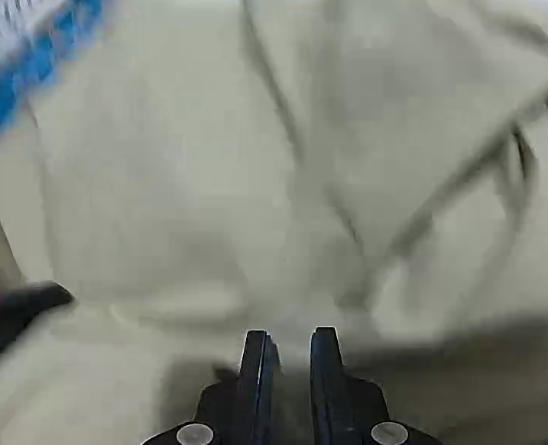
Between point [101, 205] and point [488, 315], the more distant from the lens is point [101, 205].
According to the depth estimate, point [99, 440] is 0.116 metres from the camera.
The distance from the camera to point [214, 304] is 0.131 metres.
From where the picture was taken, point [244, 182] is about 0.131 metres away.
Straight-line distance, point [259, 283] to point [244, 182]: 0.029 metres.
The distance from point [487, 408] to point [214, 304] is 0.079 metres.
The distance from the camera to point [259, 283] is 0.128 metres.
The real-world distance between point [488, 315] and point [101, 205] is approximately 0.115 metres.
